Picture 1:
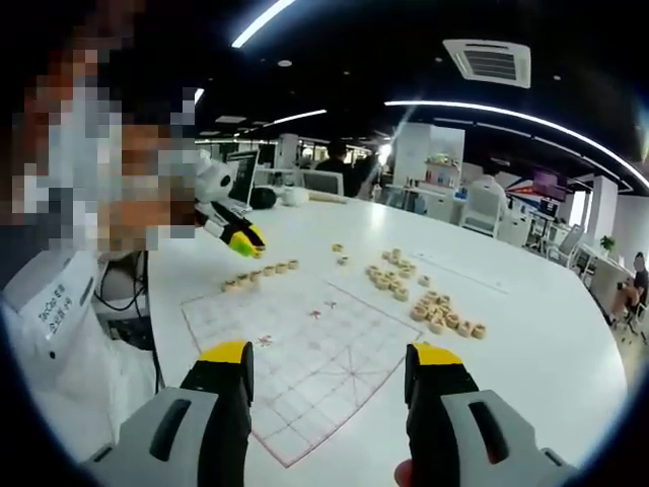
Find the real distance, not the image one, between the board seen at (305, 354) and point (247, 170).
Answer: ~0.80 m
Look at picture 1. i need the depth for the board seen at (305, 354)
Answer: ~0.23 m
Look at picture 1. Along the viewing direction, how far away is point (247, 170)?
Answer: ~0.81 m
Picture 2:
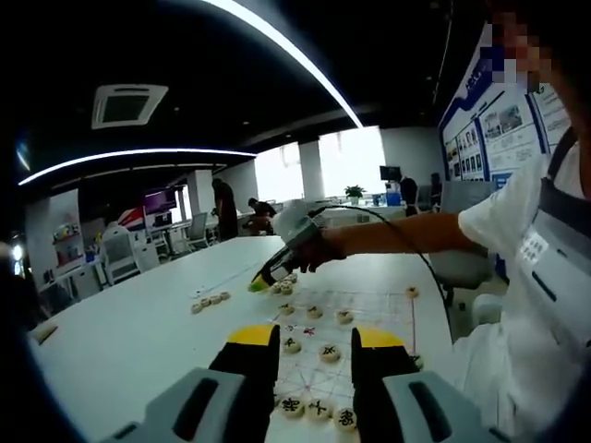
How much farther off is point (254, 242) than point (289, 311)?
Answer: ~0.73 m
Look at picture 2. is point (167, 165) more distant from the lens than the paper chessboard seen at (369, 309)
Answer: yes
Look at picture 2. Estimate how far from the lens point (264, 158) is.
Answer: ~5.49 m
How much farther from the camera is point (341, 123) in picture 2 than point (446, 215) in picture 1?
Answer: 1.25 m
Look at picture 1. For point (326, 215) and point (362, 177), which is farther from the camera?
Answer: point (362, 177)
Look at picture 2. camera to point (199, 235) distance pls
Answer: ~2.33 m
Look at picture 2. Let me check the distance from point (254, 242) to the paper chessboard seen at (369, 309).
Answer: ~0.88 m
